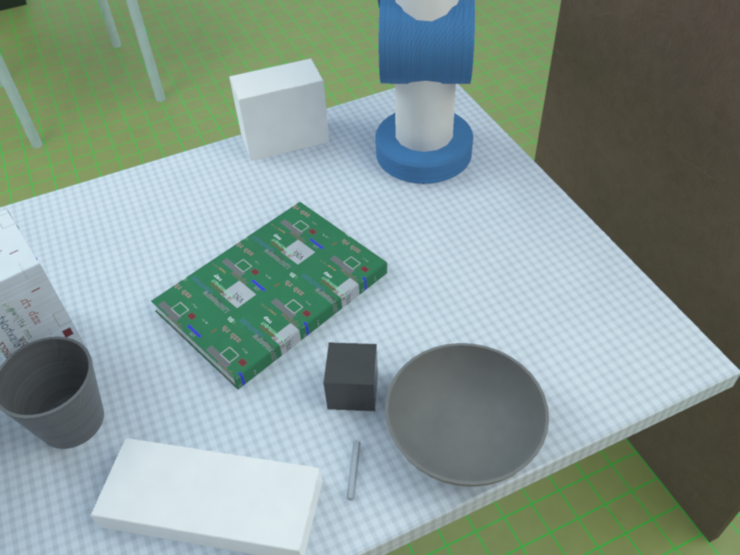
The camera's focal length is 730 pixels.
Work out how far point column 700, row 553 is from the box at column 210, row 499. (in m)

About 0.984 metres.

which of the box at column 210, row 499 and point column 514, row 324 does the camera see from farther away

Point column 514, row 324 lies farther out.

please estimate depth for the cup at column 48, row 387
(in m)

I'd say 0.729 metres.

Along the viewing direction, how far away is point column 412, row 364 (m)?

0.709 metres, roughly.

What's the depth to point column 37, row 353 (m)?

The depth is 0.704 metres.

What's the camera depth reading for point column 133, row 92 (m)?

It's 2.257 metres away.

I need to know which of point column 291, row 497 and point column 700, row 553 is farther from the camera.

Point column 700, row 553, I'd say.

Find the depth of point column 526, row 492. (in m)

1.345 metres, roughly.

